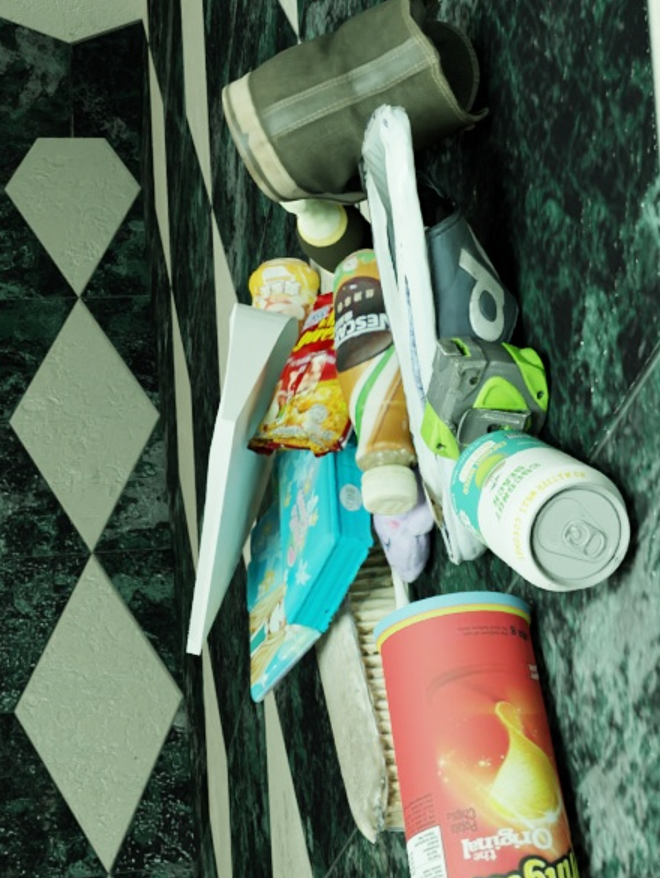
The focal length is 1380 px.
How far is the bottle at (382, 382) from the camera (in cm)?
84.4
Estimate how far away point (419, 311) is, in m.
0.692
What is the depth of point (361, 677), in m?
0.932
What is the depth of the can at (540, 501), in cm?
61.0
